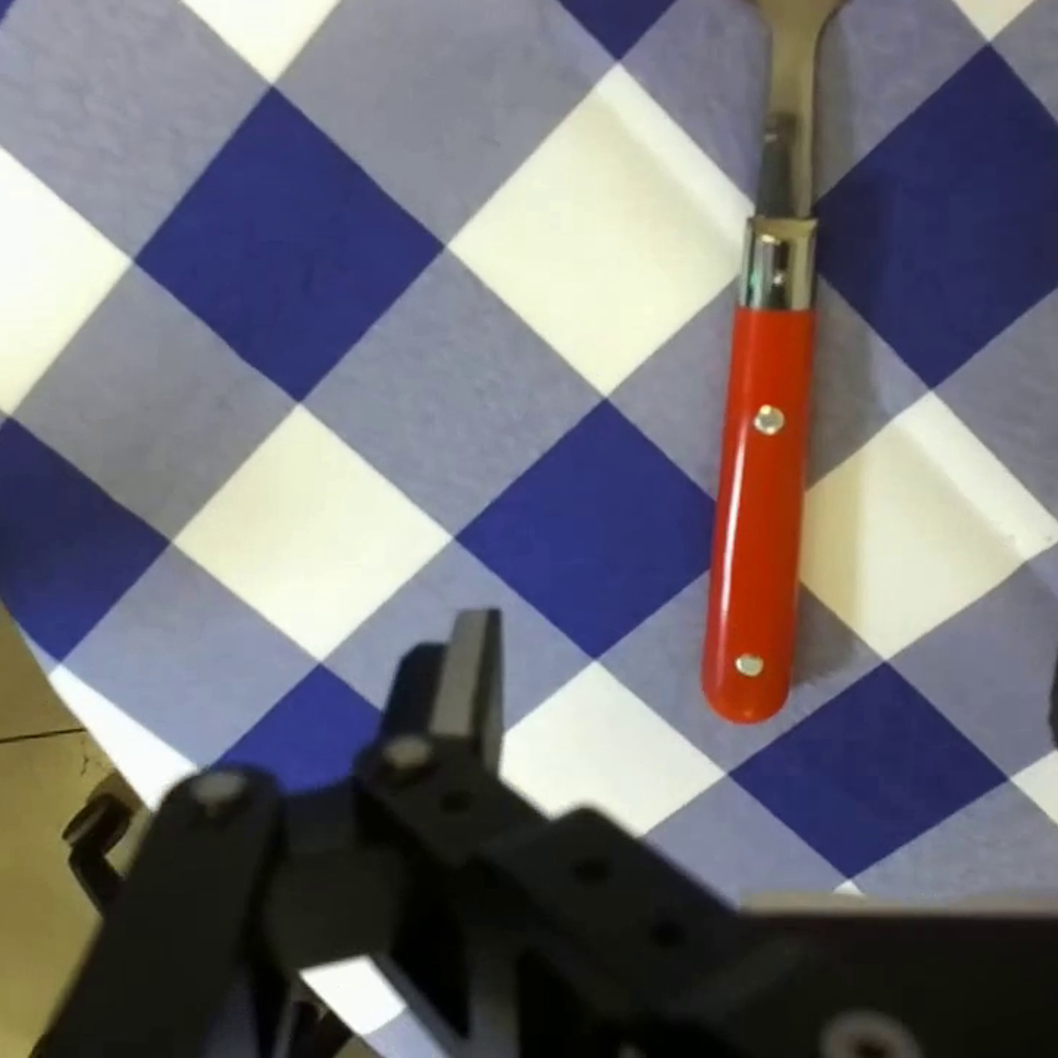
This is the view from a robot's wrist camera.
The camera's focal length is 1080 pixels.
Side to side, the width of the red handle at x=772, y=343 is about 1.6 cm.
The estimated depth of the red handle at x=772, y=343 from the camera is 19.2 cm.
